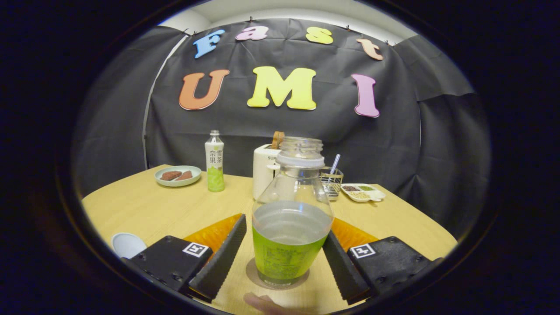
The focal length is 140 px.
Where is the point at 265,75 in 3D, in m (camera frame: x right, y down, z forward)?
(-0.096, -0.500, 0.598)

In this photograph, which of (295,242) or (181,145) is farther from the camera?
(181,145)

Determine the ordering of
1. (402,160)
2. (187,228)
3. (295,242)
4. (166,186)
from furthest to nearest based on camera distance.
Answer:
(402,160), (166,186), (187,228), (295,242)

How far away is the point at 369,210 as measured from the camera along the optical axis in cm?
34.4

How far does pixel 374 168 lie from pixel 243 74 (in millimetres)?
915

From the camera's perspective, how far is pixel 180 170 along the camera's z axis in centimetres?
51.1

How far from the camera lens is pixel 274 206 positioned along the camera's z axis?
9.8cm

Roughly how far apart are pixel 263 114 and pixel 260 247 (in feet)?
2.08

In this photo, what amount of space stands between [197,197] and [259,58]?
0.82 m

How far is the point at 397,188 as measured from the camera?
0.65 metres

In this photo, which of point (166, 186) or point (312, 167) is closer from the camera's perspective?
point (312, 167)

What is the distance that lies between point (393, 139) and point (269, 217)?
0.84 meters

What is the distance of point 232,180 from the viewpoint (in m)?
0.54

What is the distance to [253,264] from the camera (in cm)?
15.8

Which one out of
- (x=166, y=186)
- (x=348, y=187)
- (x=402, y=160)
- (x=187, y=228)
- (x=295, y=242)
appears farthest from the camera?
(x=402, y=160)

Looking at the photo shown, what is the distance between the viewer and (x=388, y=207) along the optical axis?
34.6 centimetres

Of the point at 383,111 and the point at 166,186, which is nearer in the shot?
the point at 166,186

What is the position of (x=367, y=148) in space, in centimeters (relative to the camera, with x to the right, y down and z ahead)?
(44.0, -7.4, 64.5)

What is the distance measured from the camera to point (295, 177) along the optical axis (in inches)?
4.10

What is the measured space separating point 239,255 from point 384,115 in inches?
35.75

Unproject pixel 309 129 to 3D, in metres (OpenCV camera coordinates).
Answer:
(0.118, -0.167, 0.640)

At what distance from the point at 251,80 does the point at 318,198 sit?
28.90 inches

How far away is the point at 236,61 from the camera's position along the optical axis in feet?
1.87
